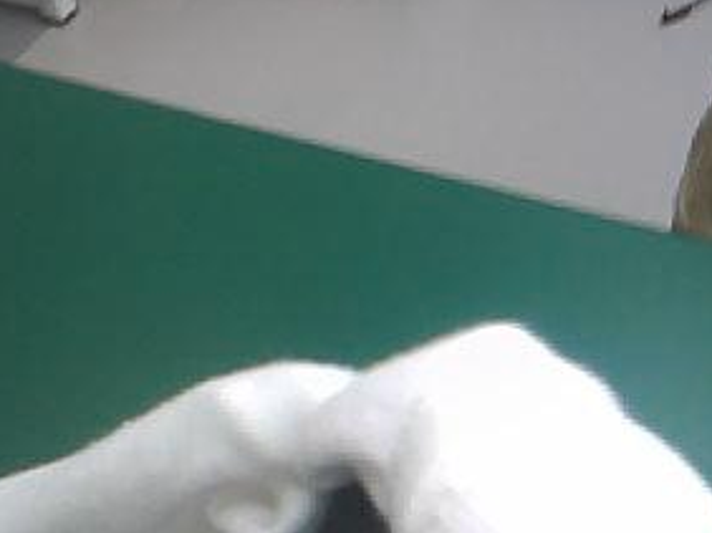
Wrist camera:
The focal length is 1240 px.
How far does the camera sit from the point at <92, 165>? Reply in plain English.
From the lens, the point at <92, 165> is about 0.880 metres away.
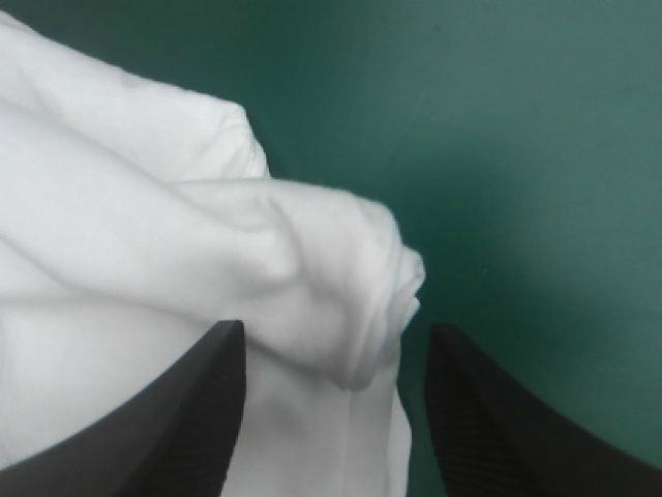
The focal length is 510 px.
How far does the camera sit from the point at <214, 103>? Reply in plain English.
From the lens, the point at <214, 103> is about 0.158 metres away.
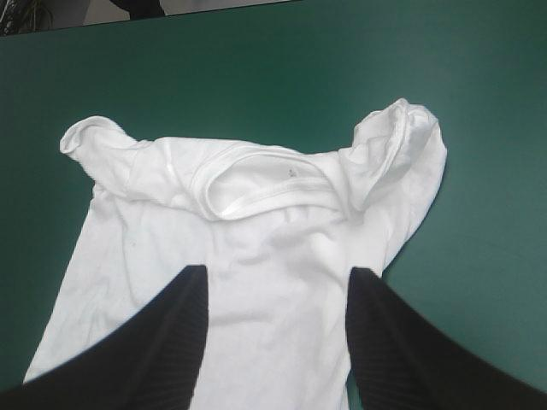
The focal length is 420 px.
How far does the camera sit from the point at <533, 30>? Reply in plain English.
From the lens, the point at <533, 30> is about 0.384 metres away.
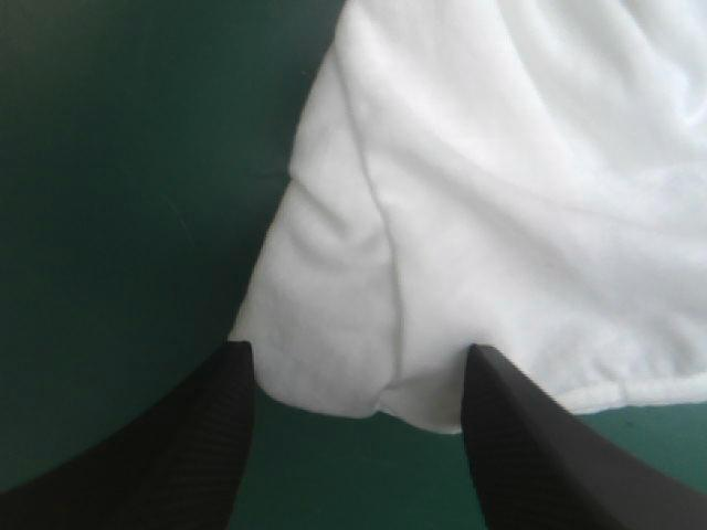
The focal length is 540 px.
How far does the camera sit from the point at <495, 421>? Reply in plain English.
From the lens, the point at <495, 421> is about 0.099 metres away.
